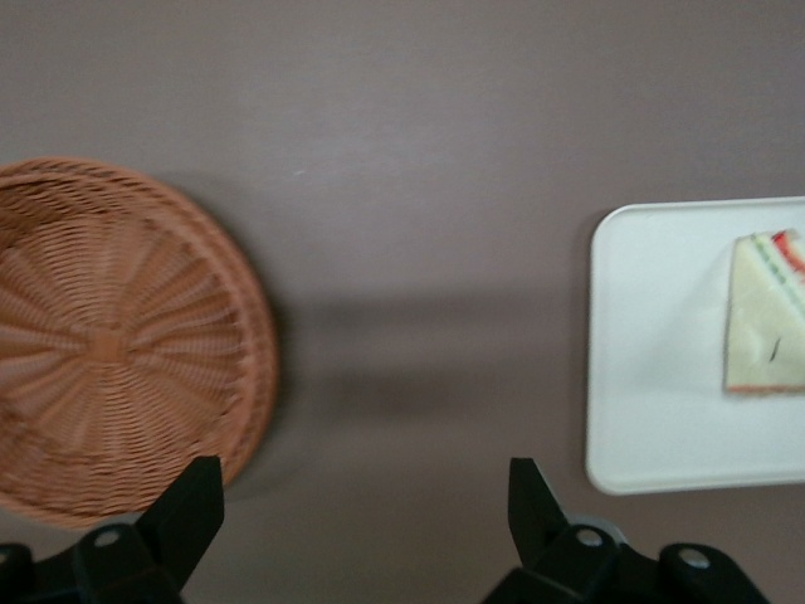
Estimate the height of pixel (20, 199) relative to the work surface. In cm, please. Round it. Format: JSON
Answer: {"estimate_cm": 4}
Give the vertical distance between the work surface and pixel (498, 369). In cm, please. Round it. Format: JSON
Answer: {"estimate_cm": 0}
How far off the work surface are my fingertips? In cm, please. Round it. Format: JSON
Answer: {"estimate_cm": 27}
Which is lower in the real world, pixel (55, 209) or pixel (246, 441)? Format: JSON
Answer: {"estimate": "pixel (55, 209)"}
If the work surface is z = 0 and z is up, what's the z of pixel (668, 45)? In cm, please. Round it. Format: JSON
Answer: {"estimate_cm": 0}
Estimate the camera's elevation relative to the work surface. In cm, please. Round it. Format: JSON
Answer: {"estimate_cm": 42}
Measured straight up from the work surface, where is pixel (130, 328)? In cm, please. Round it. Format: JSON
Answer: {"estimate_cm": 2}
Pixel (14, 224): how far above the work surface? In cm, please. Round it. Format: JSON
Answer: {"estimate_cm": 2}
